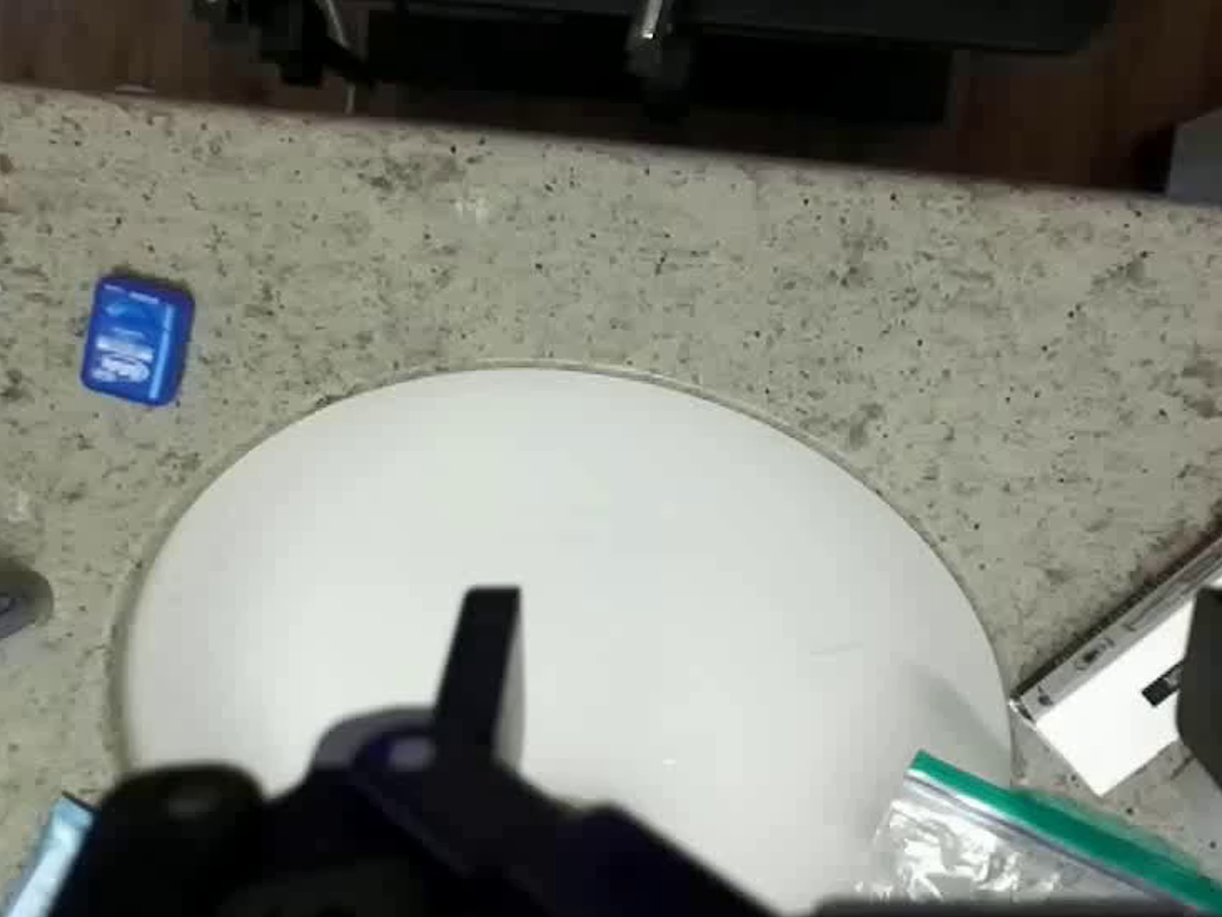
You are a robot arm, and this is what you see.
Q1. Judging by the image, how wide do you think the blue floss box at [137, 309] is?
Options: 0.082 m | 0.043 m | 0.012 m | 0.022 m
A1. 0.043 m

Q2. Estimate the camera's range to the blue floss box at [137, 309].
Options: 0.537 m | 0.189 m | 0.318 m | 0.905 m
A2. 0.537 m

